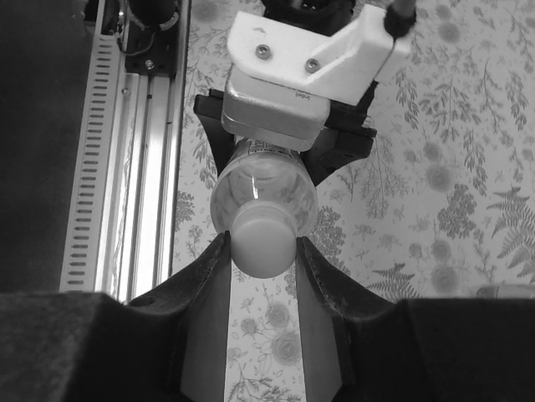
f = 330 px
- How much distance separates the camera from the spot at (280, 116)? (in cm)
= 12.9
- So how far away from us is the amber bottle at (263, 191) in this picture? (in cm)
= 16.4
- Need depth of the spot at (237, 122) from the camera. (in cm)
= 13.7
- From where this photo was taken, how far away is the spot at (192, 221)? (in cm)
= 43.3
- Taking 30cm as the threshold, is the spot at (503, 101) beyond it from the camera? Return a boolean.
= true
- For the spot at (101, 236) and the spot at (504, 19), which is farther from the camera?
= spot at (504, 19)
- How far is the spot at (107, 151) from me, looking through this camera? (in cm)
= 44.0
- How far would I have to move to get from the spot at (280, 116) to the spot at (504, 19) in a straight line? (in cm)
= 66.4
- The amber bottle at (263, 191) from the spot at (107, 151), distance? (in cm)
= 35.4
